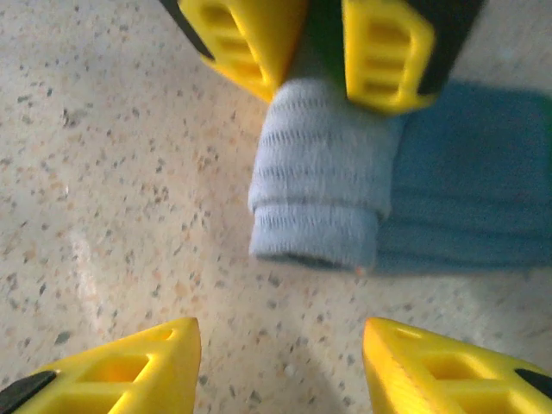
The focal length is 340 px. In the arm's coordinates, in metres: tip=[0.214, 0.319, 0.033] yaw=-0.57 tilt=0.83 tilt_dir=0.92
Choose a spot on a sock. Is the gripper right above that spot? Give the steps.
Sock: at (470, 190)
Where the gripper would land: (276, 337)
Error right in the image ~ 0.073 m
Error up in the image ~ 0.051 m
Image right, in the arm's axes = (cos(yaw), sin(yaw)) = (cos(-0.57), sin(-0.57)) = (0.842, -0.540)
Image up, in the arm's axes = (-sin(yaw), cos(yaw)) = (0.540, 0.842)
Move = error right * image right + error up * image up = 0.073 * (0.842, -0.540) + 0.051 * (0.540, 0.842) = (0.089, 0.004) m
New position = tip + move = (0.214, 0.319) + (0.089, 0.004) = (0.303, 0.323) m
Length of the move = sqrt(0.089**2 + 0.004**2) = 0.089 m
Lined up (within 0.02 m)? 0.089 >= 0.02, so no
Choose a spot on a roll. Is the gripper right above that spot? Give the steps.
Roll: at (317, 181)
Where the gripper would land: (276, 337)
Error right in the image ~ 0.009 m
Error up in the image ~ 0.040 m
Image right, in the arm's axes = (cos(yaw), sin(yaw)) = (cos(-0.57), sin(-0.57)) = (0.842, -0.540)
Image up, in the arm's axes = (-sin(yaw), cos(yaw)) = (0.540, 0.842)
Move = error right * image right + error up * image up = 0.009 * (0.842, -0.540) + 0.040 * (0.540, 0.842) = (0.029, 0.029) m
New position = tip + move = (0.214, 0.319) + (0.029, 0.029) = (0.243, 0.348) m
Length of the move = sqrt(0.029**2 + 0.029**2) = 0.041 m
Lined up (within 0.02 m)? 0.041 >= 0.02, so no
